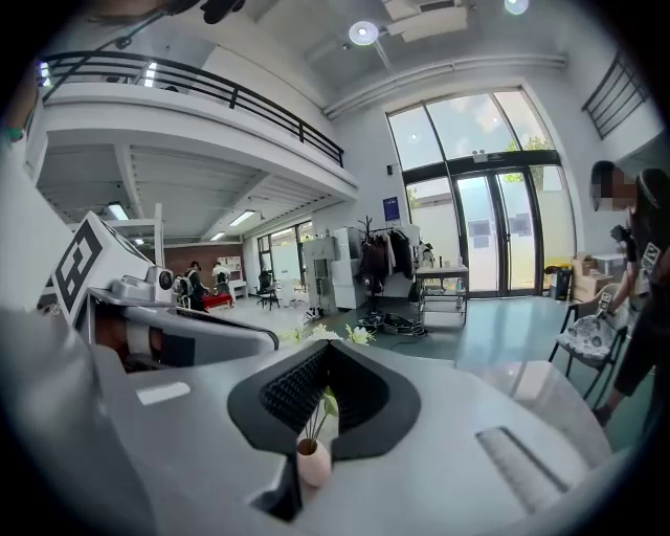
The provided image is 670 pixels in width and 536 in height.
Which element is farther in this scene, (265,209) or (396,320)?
(265,209)

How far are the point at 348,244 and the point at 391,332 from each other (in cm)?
185.8

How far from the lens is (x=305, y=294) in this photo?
470.0cm

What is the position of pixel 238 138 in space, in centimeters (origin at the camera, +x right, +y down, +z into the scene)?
(-100.5, -133.4, 129.0)

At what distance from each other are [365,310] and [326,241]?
1689mm

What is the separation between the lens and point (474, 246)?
7.657 ft

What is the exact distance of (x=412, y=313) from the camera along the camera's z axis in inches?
93.88

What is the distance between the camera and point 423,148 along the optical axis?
2.593 m

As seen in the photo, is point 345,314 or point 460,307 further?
point 345,314

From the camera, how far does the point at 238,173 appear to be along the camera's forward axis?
213.3cm

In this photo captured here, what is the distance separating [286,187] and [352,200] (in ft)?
4.753

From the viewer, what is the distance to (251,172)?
7.225 ft

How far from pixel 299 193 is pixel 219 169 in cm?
178.5

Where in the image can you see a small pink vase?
(311,461)

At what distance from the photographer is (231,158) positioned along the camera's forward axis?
140.6 centimetres

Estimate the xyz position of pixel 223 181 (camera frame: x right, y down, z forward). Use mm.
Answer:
(-1856, -1395, 2227)

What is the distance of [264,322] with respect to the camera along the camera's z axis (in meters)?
3.340
